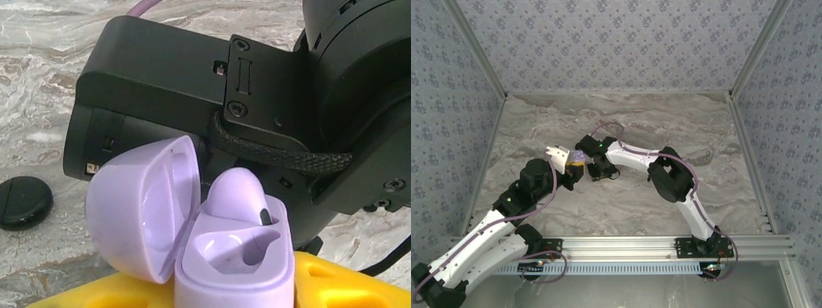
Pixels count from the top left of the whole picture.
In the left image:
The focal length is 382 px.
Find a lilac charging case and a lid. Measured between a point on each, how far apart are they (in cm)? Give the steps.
Lilac charging case: pixel (233, 285), depth ~ 5.7 cm
Lid: pixel (141, 207), depth ~ 6.1 cm
Offset in the image plane ~ 1.8 cm
Depth offset = 6.1 - 5.7 = 0.4 cm
Straight-line distance = sqrt(offset in the image plane**2 + depth offset**2) = sqrt(1.8**2 + 0.4**2) = 1.8 cm
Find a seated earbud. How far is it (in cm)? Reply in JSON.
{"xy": [240, 193], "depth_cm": 8.0}
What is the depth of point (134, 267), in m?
0.064
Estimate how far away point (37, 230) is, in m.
0.318
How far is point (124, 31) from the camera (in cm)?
13.9
